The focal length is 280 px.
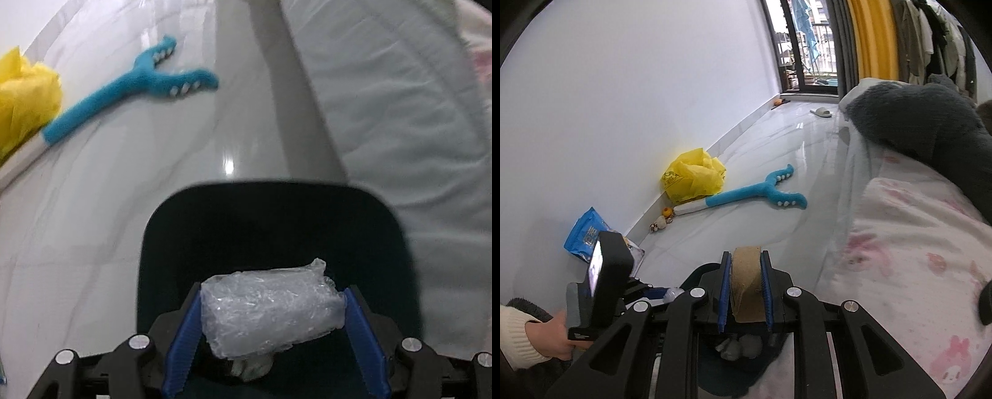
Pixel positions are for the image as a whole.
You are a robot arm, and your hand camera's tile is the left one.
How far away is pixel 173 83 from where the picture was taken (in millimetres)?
612

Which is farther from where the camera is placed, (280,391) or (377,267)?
(280,391)

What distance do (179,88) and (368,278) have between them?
0.587 m

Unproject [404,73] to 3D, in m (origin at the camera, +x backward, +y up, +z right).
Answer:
(-0.217, 0.127, 0.150)

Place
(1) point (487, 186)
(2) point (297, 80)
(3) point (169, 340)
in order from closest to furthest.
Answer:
1. (3) point (169, 340)
2. (1) point (487, 186)
3. (2) point (297, 80)

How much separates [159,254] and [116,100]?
1.859ft

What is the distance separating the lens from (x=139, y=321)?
0.166 meters

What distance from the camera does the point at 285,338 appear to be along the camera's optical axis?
96 millimetres

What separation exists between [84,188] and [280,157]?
0.424 meters

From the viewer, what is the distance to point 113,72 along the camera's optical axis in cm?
67.5

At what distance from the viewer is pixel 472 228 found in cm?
15.0

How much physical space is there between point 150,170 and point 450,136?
514 mm

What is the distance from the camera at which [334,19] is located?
0.320 metres

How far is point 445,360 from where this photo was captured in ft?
0.191

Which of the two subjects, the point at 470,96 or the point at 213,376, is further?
the point at 213,376

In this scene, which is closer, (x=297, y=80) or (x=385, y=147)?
(x=385, y=147)

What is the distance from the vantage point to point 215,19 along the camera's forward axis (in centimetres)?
83.3

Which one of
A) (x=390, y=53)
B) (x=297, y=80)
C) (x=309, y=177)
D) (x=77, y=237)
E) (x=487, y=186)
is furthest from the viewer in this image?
(x=297, y=80)

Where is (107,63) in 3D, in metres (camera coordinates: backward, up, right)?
(-0.696, 0.425, -0.433)

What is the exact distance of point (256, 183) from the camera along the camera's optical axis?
0.729 ft

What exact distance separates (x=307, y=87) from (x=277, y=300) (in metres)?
0.699

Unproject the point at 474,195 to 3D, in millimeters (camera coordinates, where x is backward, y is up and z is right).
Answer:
(-151, 7, 166)

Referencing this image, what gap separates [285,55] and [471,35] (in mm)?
682
